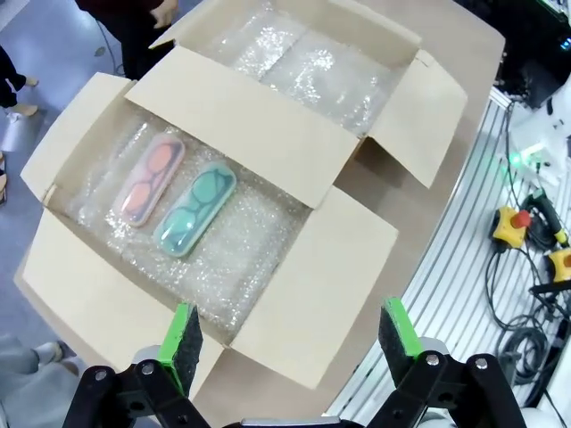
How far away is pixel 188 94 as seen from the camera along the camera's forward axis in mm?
455

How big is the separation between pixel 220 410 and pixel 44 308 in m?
0.359

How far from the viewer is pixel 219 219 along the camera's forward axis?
19.98 inches

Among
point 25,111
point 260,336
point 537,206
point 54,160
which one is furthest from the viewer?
point 25,111

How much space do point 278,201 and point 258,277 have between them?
0.410ft

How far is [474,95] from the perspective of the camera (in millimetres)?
599

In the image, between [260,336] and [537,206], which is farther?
[537,206]

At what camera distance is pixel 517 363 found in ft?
1.979

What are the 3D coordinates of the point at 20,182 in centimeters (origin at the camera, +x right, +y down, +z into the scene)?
(-150.6, -20.8, 138.9)

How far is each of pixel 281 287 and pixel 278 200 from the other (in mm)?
178

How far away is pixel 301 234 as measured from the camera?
0.397 meters

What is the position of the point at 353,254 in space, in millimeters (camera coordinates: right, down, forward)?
(88, 46, 406)

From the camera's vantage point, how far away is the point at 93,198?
0.504 m

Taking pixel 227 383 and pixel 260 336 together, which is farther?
pixel 227 383

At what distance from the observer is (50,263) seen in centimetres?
39.3

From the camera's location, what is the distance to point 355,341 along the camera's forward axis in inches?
18.58

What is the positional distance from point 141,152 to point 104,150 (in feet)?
0.255
